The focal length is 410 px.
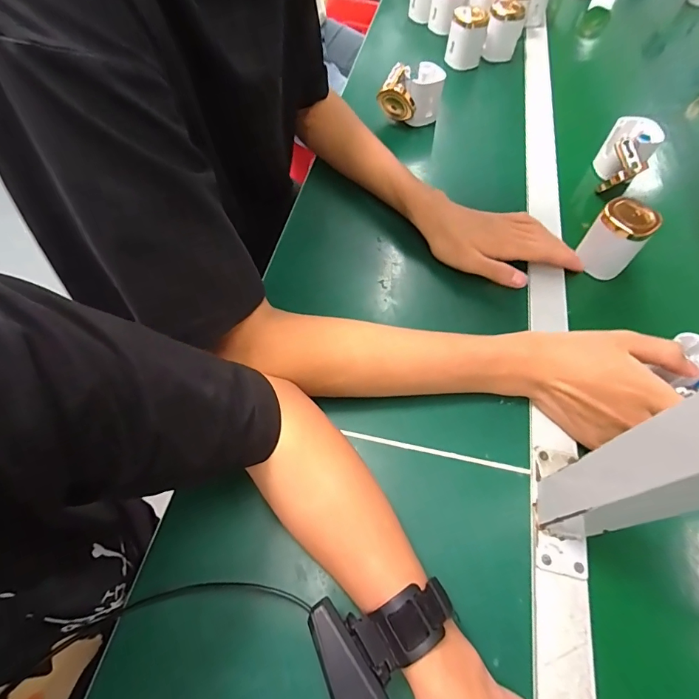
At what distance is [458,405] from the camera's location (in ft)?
1.28

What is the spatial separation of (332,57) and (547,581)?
1.34 m

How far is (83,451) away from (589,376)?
36.2 centimetres

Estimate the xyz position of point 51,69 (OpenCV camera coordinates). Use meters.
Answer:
(-0.138, -0.130, 0.191)

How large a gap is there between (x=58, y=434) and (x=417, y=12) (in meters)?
0.99

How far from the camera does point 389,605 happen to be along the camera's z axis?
0.858 feet

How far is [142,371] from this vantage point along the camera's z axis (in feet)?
0.72

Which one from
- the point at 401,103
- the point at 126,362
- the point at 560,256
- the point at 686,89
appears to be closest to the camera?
the point at 126,362

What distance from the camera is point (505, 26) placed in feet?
2.34

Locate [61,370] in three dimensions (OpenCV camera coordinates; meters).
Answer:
(-0.122, 0.009, 0.174)

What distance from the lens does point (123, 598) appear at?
0.31 meters

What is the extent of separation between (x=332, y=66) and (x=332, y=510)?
1.21m

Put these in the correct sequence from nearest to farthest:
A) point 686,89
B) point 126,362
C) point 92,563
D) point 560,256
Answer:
point 126,362, point 92,563, point 560,256, point 686,89

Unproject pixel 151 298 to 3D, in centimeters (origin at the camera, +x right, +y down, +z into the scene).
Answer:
(-13.3, -3.4, 27.6)

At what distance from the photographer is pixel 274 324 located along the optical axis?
1.113 feet

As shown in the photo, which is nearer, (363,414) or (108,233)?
(108,233)

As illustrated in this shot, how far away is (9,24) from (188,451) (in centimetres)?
21.9

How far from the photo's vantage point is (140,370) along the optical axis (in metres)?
0.22

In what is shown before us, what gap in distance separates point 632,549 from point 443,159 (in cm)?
79.6

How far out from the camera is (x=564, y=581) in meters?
0.32

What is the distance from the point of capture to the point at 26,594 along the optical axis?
229 millimetres

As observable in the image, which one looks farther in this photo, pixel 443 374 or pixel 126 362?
pixel 443 374

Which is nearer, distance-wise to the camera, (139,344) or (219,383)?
(139,344)
